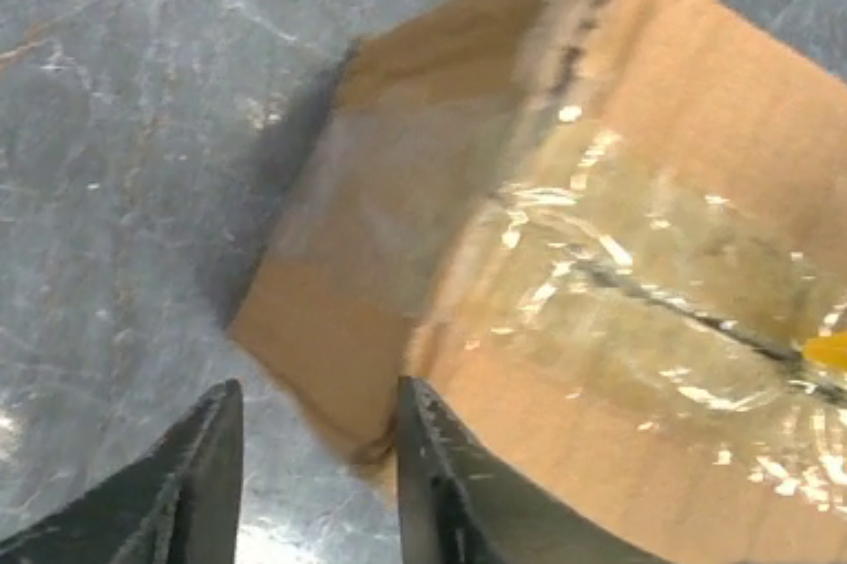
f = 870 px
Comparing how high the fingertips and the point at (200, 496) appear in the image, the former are higher.
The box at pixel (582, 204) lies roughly 0.06 meters from the fingertips.
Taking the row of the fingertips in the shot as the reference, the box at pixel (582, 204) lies above it.
